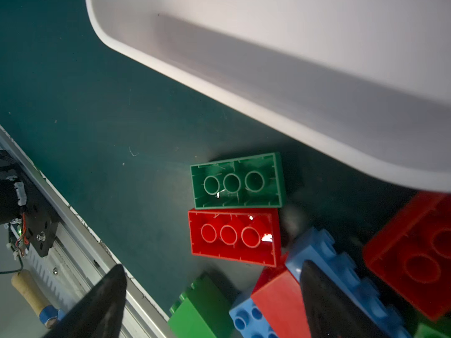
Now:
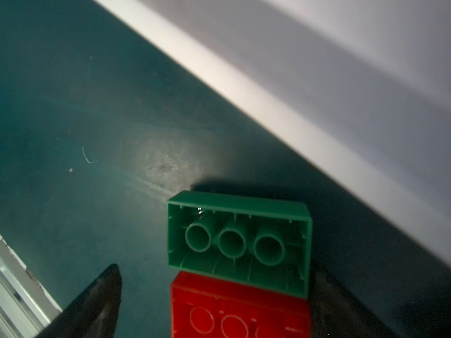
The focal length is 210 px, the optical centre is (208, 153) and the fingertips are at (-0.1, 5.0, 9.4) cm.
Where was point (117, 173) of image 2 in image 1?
[152, 159]
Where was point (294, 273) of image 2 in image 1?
[272, 193]
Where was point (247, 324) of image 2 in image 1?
[236, 230]
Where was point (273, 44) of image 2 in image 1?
[231, 59]
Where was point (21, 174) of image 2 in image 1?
[94, 174]
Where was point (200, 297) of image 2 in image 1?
[206, 216]
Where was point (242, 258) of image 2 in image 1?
[239, 192]
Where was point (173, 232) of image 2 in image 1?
[196, 185]
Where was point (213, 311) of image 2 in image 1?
[215, 225]
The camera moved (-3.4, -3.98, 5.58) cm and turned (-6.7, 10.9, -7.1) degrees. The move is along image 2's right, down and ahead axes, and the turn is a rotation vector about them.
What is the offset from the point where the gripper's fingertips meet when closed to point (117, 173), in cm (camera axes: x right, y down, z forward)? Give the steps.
In image 1: (152, 159)
Lens distortion: small
Corrected for the turn = (152, 159) rotated by (6.7, -10.9, 7.1) degrees = (107, 124)
Parallax in y = 124 - 173 = -49 px
Pixels from centre = 124 - 153 = -29 px
Depth = (focal length * move down - pixels from centre * move ahead) / parallax = (210 * (-3.98) - (-29) * 5.58) / (-49) = (-835.8 - (-161.82)) / (-49) = -673.98 / (-49) = 13.8 cm
Right of the camera = (x - centre x) * depth / focal length = (117 - 208) * 13.8 / 210 = -6.0 cm
Down from the camera = (y - centre y) * depth / focal length = (173 - 153) * 13.8 / 210 = 1.3 cm
From the fingertips = (right, down, depth) - fingertips = (-6.0, 1.3, 13.8) - (-0.1, 5.0, 9.4) = (-5.9, -3.7, 4.4) cm
Between the fingers? no
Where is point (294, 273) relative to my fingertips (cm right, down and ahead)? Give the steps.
In image 1: (272, 193)
Lens distortion: small
Corrected for the turn = (272, 193) rotated by (6.7, -10.9, 7.1) degrees = (226, 172)
Parallax in y = 172 - 273 = -101 px
Pixels from centre = 172 - 153 = 19 px
Depth = (focal length * move down - pixels from centre * move ahead) / parallax = (210 * (-3.98) - 19 * 5.58) / (-101) = (-835.8 - 106.02) / (-101) = -941.82 / (-101) = 9.3 cm
Right of the camera ~ 3.8 cm
Down from the camera ~ 5.0 cm
From the fingertips = (right, down, depth) - fingertips = (3.8, 5.0, 9.3) - (-0.1, 5.0, 9.4) = (3.9, 0.0, -0.1) cm
Between the fingers? maybe
